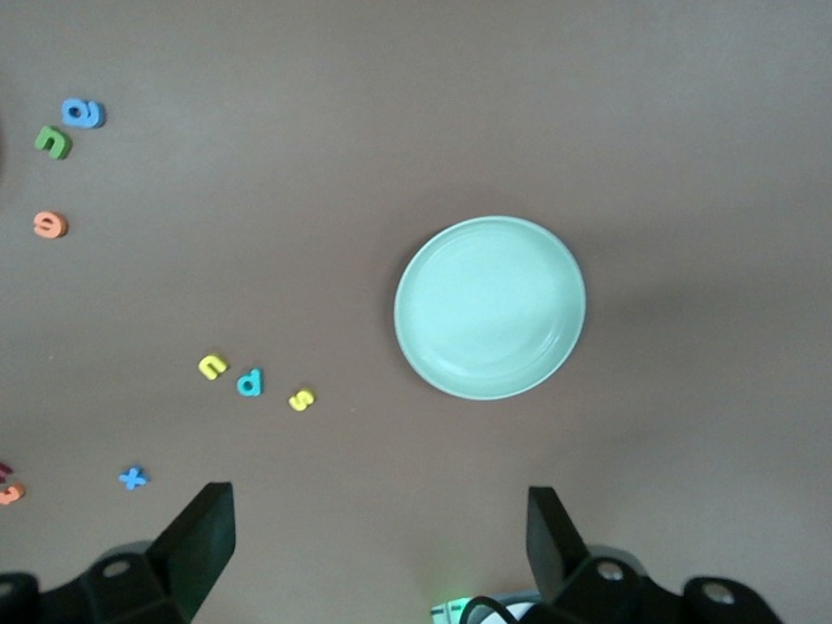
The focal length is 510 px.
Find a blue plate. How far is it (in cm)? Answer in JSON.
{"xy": [489, 312], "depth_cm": 54.6}
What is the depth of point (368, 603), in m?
0.664
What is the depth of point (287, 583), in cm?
64.9
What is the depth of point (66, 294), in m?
0.525
